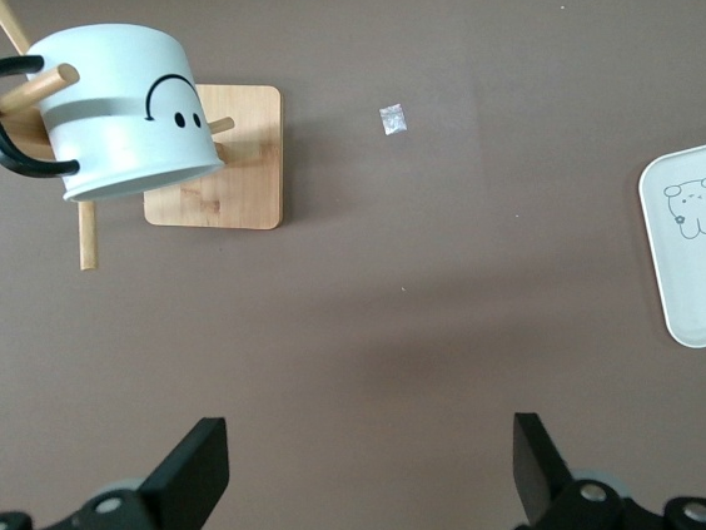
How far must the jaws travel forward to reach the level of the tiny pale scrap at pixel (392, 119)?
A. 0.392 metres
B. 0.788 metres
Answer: A
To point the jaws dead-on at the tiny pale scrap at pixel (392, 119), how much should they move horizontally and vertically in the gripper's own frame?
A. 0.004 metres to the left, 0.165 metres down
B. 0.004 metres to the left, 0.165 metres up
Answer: B
